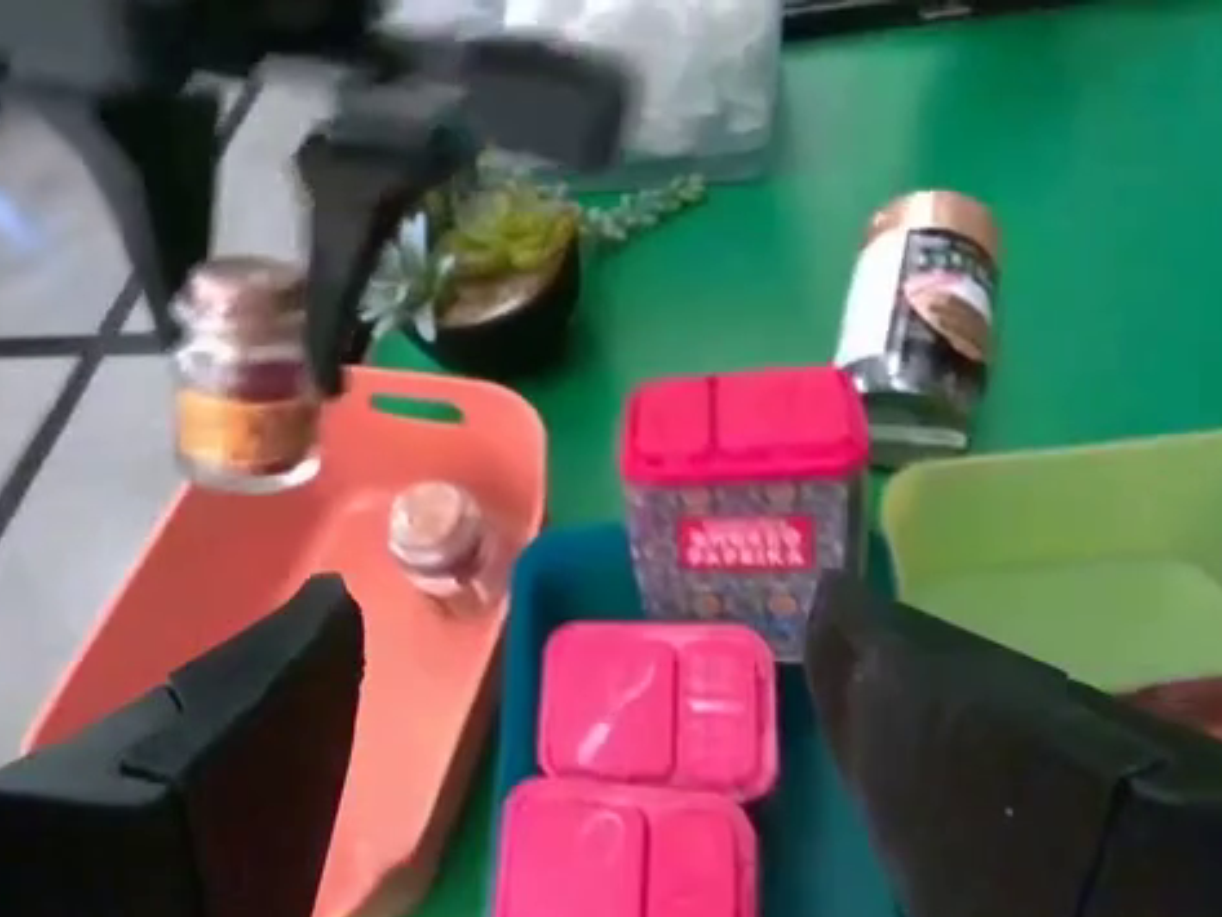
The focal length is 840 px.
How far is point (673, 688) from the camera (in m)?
0.236
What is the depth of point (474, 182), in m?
0.410
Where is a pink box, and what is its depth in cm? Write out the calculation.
Position in the image: (665, 745)
Opposite edges: (540, 706), (775, 714)
Span in pixels = √((775 − 540)² + (714 − 706)²) = 235 px
Physical span ≈ 6.6 cm
Depth = focal length × physical span / span in pixels = 840 × 6.6 / 235 = 23.6 cm
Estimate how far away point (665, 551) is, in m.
0.248
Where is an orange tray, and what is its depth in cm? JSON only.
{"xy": [404, 698], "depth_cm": 34.9}
